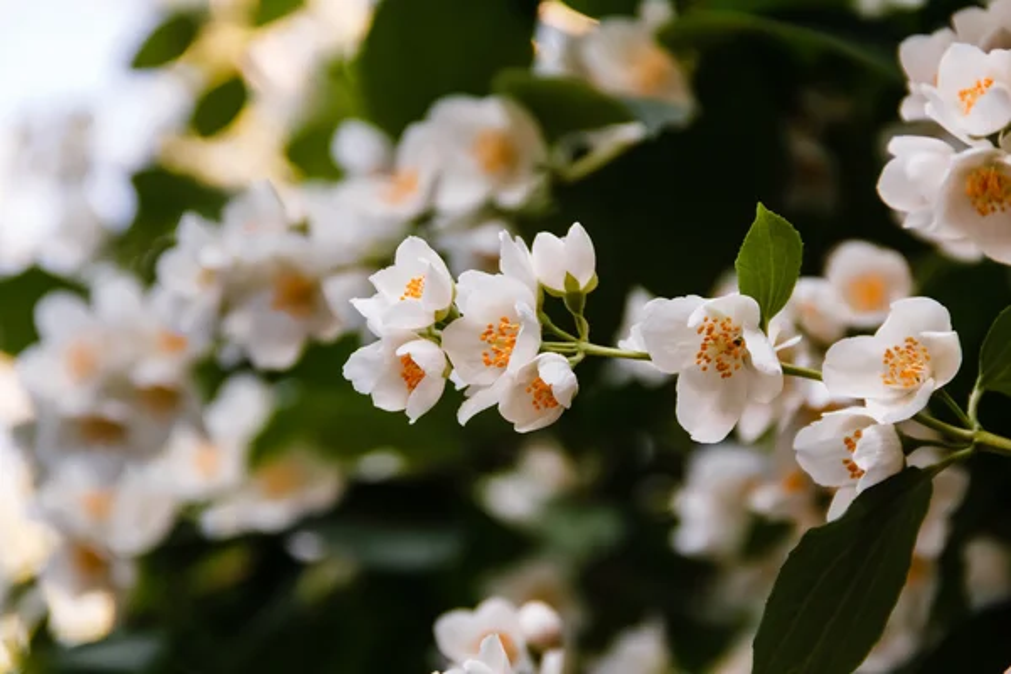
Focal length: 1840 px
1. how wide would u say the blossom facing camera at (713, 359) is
28 mm.
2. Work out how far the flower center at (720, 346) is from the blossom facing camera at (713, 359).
3 mm.
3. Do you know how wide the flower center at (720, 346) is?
12 mm.
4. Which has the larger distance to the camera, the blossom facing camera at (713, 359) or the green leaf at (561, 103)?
The green leaf.
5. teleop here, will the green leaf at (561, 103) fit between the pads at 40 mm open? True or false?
True.
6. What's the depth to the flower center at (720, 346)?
379 mm.
